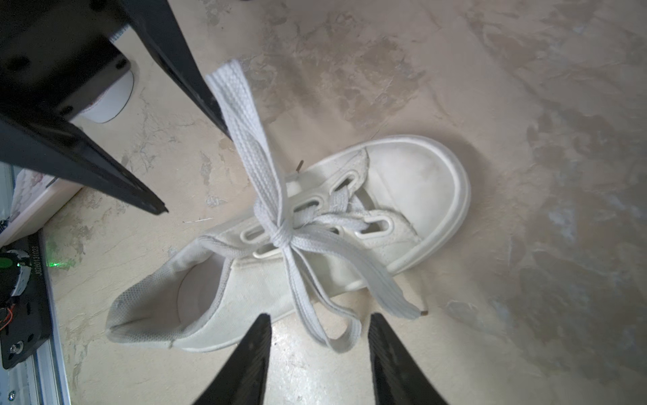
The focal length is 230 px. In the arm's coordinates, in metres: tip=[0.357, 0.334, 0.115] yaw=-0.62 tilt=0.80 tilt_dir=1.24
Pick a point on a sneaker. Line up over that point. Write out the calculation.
Sneaker: pixel (338, 226)
Spot straight below the gripper: (344, 307)
Gap right in the picture ≈ 0.001 m
Gap up in the picture ≈ 0.046 m
Picture right, in the arm's axes = (cos(yaw), sin(yaw)) = (cos(-0.62), sin(-0.62)) = (0.814, -0.581)
Picture up, in the arm's axes = (-sin(yaw), cos(yaw)) = (0.581, 0.814)
Move = gap right × picture right + gap up × picture up = 0.001 × (0.814, -0.581) + 0.046 × (0.581, 0.814) = (0.028, 0.037) m
Goal = tip + move = (0.357, 0.334) + (0.028, 0.037) = (0.385, 0.371) m
Distance to move = √(0.028² + 0.037²) = 0.046 m
Already lined up (within 0.02 m)? 0.046 ≥ 0.02, so no
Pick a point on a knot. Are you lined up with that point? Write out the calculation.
Knot: pixel (281, 237)
Spot straight below the gripper: (344, 307)
Gap right in the picture ≈ -0.026 m
Gap up in the picture ≈ 0.039 m
Picture right, in the arm's axes = (cos(yaw), sin(yaw)) = (cos(-0.62), sin(-0.62)) = (0.814, -0.581)
Picture up, in the arm's axes = (-sin(yaw), cos(yaw)) = (0.581, 0.814)
Move = gap right × picture right + gap up × picture up = -0.026 × (0.814, -0.581) + 0.039 × (0.581, 0.814) = (0.001, 0.047) m
Goal = tip + move = (0.357, 0.334) + (0.001, 0.047) = (0.358, 0.381) m
Distance to move = √(0.001² + 0.047²) = 0.047 m
Lined up (within 0.02 m)? 0.047 ≥ 0.02, so no
